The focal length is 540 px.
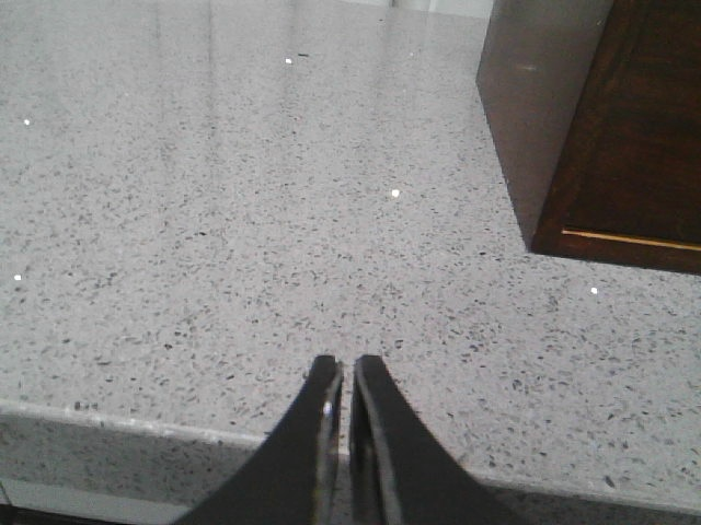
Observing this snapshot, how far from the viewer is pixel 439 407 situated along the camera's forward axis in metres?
0.179

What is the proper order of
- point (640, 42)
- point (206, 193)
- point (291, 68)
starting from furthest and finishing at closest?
point (291, 68)
point (206, 193)
point (640, 42)

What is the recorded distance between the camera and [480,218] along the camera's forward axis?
0.275 m

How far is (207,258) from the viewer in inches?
9.00

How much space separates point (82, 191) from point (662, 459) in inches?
10.29

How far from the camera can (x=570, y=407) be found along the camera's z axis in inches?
7.20

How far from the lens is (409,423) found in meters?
0.081

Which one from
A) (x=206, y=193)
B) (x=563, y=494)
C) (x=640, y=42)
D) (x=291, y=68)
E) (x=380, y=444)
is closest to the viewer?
(x=380, y=444)

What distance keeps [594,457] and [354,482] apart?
10.7cm

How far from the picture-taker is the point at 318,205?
0.887 ft

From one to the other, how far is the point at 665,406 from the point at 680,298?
0.220 ft

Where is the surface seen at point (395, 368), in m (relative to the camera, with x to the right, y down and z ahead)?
(0.016, 0.046, 0.190)

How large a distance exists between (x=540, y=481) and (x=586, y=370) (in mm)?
53

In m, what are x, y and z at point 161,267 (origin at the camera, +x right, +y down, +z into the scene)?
(-0.078, 0.012, 0.222)

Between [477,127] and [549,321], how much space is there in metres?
0.194

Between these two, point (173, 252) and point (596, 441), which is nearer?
point (596, 441)

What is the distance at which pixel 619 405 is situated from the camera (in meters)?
0.185

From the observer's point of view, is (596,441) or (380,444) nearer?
(380,444)

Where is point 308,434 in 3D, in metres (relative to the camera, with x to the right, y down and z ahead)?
(-0.006, 0.029, 0.078)

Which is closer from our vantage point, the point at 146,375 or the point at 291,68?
the point at 146,375

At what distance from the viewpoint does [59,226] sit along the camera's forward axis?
0.778 feet

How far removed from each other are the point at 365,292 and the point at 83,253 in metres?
0.118

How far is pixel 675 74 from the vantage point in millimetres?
212
